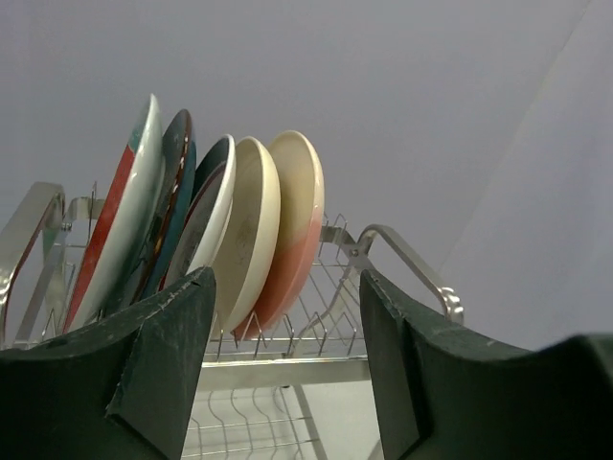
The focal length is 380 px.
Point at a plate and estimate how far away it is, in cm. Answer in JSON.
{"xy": [292, 152], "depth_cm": 34.1}
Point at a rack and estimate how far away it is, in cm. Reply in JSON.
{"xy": [252, 411], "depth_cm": 66.3}
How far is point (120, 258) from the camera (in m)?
0.235
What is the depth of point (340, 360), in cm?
32.2
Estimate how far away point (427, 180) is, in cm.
73.7
